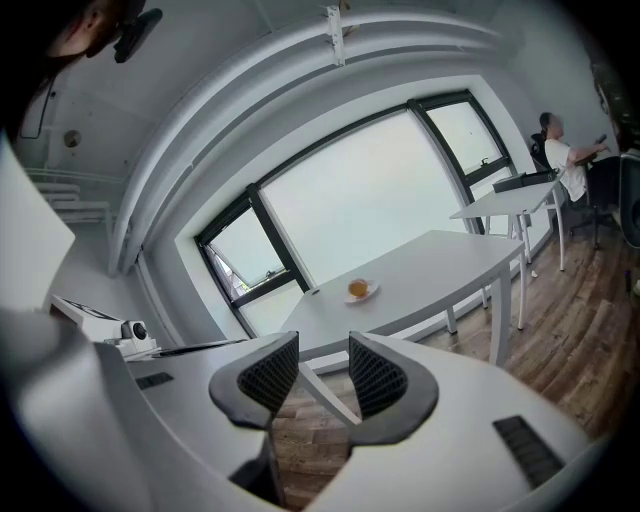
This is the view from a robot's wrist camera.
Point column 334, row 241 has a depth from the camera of 127.5 centimetres.
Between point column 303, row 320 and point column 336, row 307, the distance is 15.0 centimetres.
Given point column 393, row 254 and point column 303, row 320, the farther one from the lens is point column 393, row 254.
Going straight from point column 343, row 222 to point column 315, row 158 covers 61.2 centimetres.
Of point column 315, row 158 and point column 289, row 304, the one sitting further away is point column 289, row 304.
